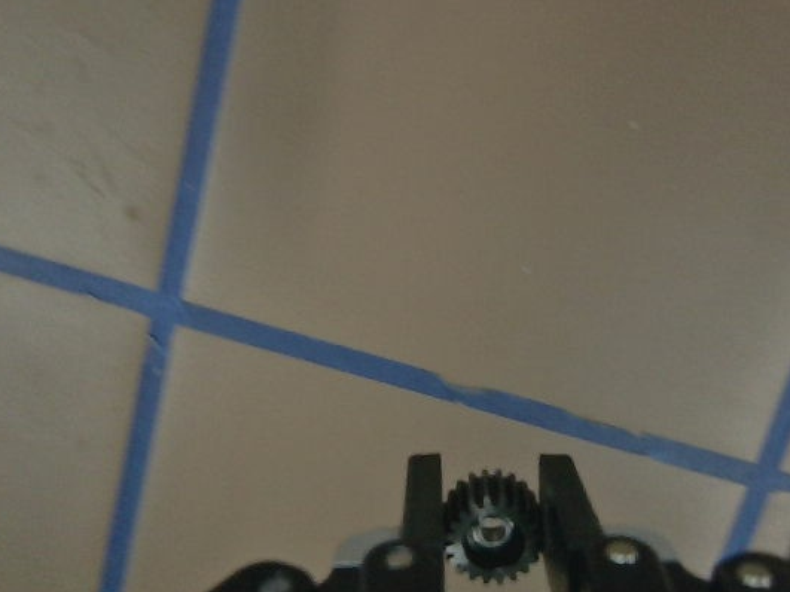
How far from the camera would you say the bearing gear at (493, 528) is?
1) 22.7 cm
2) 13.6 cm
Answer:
2)
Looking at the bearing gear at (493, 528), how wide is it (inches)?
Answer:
0.7 in
